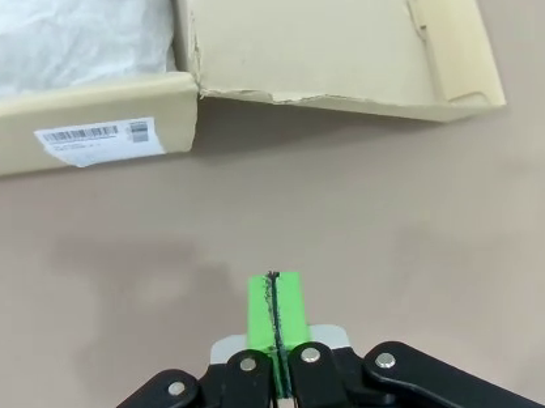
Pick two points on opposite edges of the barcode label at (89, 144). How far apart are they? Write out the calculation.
True span: about 5.3 cm
Edge pixels: (44, 150), (157, 137)
Apparent span = sqrt((157 - 44)^2 + (150 - 137)^2) = 114 px
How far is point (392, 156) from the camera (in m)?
0.303
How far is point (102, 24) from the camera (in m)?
0.199
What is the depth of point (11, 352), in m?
0.244
